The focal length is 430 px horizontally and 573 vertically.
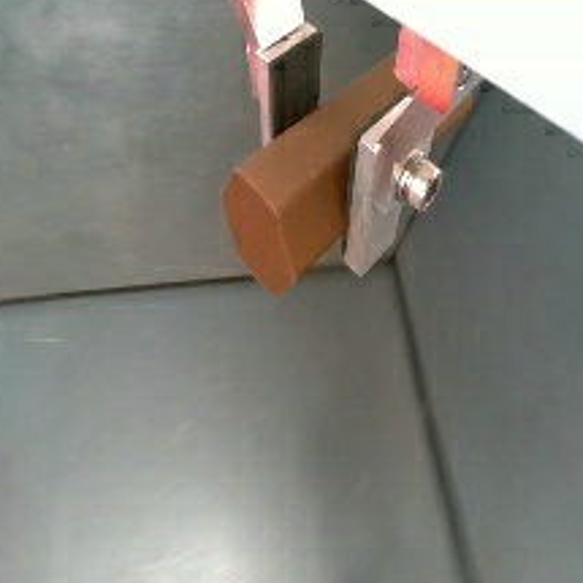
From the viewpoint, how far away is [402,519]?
10.78 inches

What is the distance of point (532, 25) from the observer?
0.211 ft

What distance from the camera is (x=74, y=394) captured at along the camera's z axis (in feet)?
1.01

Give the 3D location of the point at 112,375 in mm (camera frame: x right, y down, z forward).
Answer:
(-132, 46, 313)

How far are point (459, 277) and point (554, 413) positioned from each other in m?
0.09

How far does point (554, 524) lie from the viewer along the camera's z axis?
0.23 m

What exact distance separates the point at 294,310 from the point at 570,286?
189mm

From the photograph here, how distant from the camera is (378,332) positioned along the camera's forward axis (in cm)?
33.3

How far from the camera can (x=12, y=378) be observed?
311 millimetres

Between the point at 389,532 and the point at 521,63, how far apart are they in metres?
0.25

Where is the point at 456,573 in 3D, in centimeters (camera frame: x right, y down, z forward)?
(10.3, 13.2, 26.1)

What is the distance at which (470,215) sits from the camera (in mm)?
312

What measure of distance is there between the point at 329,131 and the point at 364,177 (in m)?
0.03

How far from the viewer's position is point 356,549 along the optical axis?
0.27 m

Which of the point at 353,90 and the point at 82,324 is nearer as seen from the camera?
the point at 353,90

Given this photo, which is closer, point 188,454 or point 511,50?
point 511,50

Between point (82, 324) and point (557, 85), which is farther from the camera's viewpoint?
point (82, 324)

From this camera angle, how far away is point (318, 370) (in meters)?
0.32

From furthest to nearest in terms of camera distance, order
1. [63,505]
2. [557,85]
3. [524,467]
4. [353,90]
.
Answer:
[63,505], [524,467], [353,90], [557,85]

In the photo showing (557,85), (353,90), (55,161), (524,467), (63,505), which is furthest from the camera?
(55,161)

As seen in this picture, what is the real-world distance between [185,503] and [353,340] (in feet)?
0.49

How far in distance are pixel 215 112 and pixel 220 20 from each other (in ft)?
0.16

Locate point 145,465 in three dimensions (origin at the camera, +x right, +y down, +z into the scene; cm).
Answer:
(-9.8, 8.8, 28.6)
